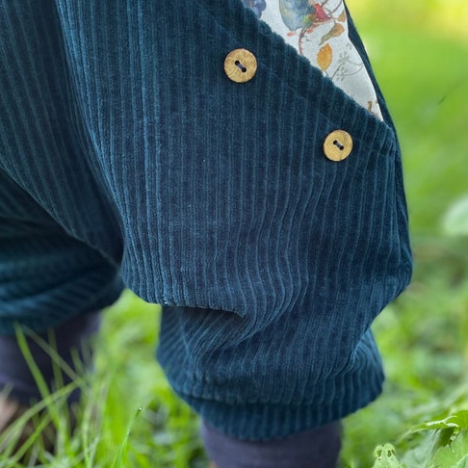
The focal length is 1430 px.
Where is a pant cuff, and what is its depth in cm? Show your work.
Pixel: (275, 456)
Opposite edges: (210, 457), (338, 455)
Span in the image = √((338 − 210)² + (457 − 455)²) = 128 px
Real span ≈ 6.3 cm
Distance from the camera = focal length × real span ÷ span in the image = 1430 × 6.3 ÷ 128 = 70.4 cm
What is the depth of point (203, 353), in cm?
64.8
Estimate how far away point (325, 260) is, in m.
0.646
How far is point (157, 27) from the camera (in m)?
0.601
